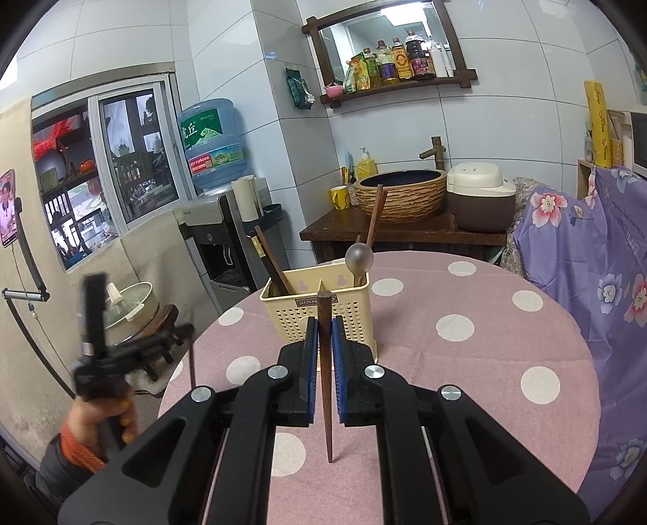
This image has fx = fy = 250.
The z-distance from the camera to the metal spoon at (x=359, y=257) is 31.1 centimetres.
Of the spot at (x=364, y=467) and the round table at (x=465, y=364), the camera is farther from the round table at (x=465, y=364).
The 3D distance between the pot at (x=134, y=311) and the round table at (x=465, y=364) comes to 79.2 centimetres.
